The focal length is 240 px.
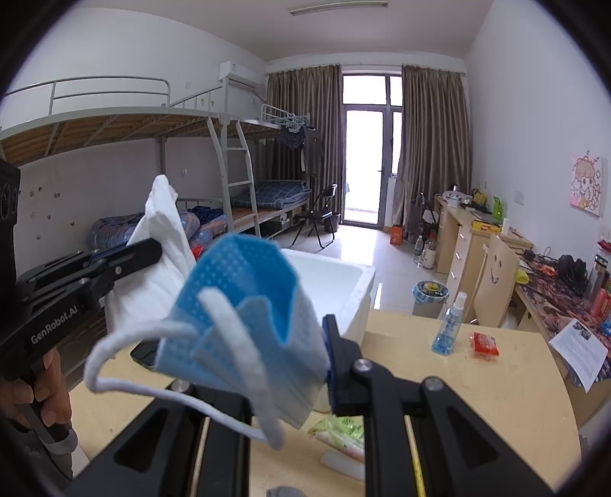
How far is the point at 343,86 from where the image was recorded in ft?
9.606

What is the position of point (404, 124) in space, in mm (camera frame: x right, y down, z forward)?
(1434, -1981, 2777)

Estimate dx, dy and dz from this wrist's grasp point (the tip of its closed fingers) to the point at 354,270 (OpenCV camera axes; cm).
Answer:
(7.3, -2.2, 22.6)

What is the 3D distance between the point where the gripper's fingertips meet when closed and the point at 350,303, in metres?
0.143

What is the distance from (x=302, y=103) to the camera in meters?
3.175

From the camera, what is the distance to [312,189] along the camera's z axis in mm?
3648

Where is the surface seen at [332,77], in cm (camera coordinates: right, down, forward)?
(41.4, -288.9, 285.1)

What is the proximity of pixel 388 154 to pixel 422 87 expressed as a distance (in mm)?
1260

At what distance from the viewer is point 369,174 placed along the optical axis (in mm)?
3429

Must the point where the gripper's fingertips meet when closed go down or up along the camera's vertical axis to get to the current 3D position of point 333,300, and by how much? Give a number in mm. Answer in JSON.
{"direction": "down", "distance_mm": 31}

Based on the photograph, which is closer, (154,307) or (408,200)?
(154,307)

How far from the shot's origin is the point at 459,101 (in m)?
2.254

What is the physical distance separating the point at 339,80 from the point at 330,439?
403.7 centimetres

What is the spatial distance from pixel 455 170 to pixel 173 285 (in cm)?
364.0

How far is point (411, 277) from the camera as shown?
7.269 ft

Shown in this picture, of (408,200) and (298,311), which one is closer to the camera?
(298,311)

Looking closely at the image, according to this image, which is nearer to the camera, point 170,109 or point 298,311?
point 298,311

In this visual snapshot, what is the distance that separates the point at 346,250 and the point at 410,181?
144.1 centimetres

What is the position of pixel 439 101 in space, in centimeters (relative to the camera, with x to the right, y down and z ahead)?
(193.7, -230.4, 239.4)

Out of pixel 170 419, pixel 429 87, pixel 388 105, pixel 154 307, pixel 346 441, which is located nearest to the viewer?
pixel 170 419

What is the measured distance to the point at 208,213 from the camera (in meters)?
1.821

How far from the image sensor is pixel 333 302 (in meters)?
0.387

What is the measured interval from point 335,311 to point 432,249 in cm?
242.5

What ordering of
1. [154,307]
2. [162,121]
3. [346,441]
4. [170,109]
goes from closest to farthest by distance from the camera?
[154,307] < [346,441] < [170,109] < [162,121]

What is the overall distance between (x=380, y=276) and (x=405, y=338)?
190.0 cm

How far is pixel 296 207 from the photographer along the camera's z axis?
340.5 centimetres

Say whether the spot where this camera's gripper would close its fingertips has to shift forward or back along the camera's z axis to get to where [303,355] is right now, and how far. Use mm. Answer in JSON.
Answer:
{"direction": "back", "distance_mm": 58}
